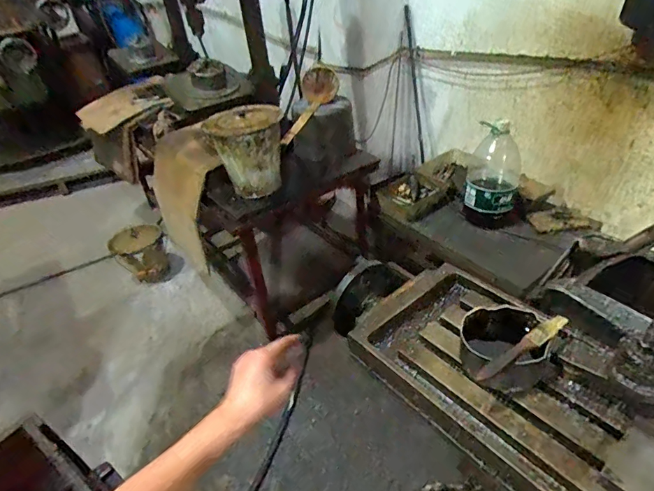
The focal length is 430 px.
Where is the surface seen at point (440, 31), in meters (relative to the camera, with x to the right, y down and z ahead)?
(0.503, -0.949, 1.899)

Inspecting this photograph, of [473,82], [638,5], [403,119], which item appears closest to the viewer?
[638,5]

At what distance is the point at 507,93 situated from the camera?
1.750 meters

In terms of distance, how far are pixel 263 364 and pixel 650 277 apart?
0.663 m

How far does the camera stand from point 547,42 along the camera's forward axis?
152.7 centimetres

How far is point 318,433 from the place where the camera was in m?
1.480

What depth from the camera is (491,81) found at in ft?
5.915

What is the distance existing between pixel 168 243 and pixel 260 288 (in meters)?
0.592

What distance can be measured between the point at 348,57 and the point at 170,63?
859mm

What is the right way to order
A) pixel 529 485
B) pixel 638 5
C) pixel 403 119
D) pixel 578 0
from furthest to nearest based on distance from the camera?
pixel 403 119, pixel 578 0, pixel 638 5, pixel 529 485

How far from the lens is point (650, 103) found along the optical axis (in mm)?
1351

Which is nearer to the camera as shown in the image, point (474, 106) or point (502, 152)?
point (502, 152)

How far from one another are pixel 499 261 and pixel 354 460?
853 millimetres

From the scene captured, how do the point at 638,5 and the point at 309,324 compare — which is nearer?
the point at 638,5

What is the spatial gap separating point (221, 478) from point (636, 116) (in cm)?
180.0

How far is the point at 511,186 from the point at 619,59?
494mm

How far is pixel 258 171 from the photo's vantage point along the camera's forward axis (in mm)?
1427

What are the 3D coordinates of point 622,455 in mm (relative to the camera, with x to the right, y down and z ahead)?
(317, 225, 460)

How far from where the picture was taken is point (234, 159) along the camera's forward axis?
4.494 ft

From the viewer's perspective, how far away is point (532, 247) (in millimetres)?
1533

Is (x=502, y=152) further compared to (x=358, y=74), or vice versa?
(x=358, y=74)

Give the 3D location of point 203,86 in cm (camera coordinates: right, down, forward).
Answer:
(-40.9, -52.7, 142.1)

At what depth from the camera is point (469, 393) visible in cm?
55.0
